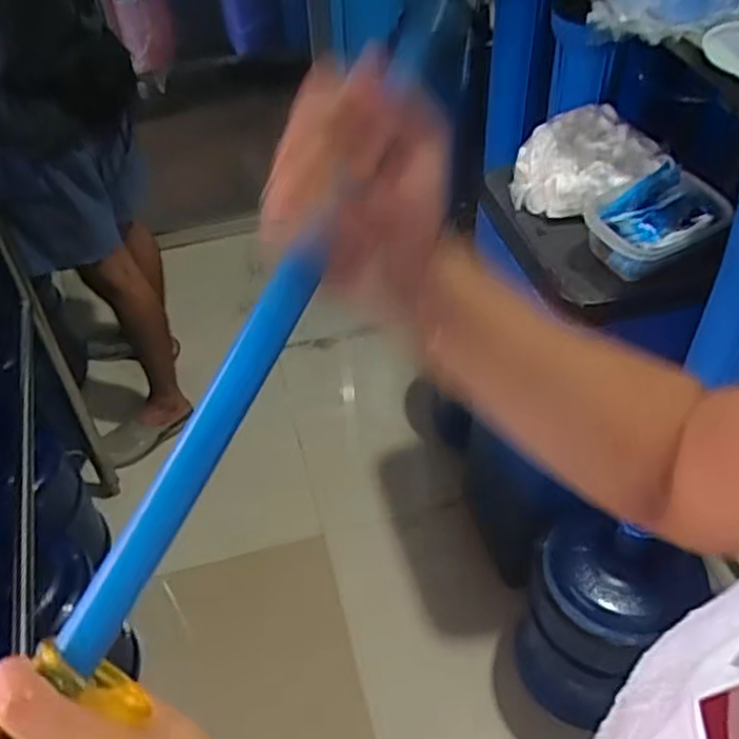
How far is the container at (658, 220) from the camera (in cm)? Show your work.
Edges: (593, 254), (714, 189)
Actual size ≈ 17.5 cm
Size in pixels = sqrt((714 - 593)^2 + (254 - 189)^2) = 137 px
Focal length ≈ 750 px
Distance from the camera = focal length * actual size / size in pixels = 750 * 17.5 / 137 = 95.8 cm
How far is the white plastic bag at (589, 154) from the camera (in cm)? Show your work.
Edges: (514, 209), (642, 132)
Actual size ≈ 21.1 cm
Size in pixels = sqrt((642 - 514)^2 + (209 - 132)^2) = 149 px
Distance from the camera = focal length * actual size / size in pixels = 750 * 21.1 / 149 = 106.2 cm
